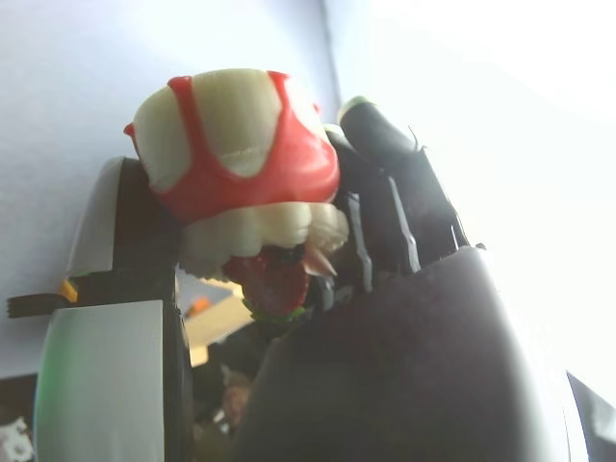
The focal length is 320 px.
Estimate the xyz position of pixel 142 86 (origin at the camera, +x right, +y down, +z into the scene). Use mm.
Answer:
(-154, -132, 260)

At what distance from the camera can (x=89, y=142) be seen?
0.865 feet

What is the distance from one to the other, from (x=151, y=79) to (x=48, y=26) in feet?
0.25

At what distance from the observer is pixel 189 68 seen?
27.8 cm

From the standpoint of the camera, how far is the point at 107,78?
0.779ft

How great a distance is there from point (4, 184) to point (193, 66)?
0.585ft

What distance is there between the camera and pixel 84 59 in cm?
21.7

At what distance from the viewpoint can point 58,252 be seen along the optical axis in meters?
0.33

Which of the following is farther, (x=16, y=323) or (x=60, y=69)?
(x=16, y=323)

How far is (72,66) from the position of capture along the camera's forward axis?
216 millimetres

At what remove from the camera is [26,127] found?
0.22 meters

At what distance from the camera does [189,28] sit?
9.96 inches

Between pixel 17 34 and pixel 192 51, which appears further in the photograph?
pixel 192 51

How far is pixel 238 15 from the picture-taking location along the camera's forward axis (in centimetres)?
27.4

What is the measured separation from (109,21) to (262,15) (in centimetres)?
13.2

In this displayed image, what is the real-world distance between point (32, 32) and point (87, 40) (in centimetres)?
3.1

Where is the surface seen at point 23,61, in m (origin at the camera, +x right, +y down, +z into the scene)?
(-0.195, -0.118, 0.195)

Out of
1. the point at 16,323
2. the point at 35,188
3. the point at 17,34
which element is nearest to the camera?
the point at 17,34

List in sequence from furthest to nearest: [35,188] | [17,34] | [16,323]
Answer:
[16,323]
[35,188]
[17,34]

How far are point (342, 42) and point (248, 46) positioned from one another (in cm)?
11.6

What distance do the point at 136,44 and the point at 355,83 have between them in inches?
10.11

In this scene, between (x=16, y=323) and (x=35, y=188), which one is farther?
(x=16, y=323)

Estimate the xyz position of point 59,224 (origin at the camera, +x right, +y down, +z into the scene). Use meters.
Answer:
(-0.261, -0.021, 0.302)
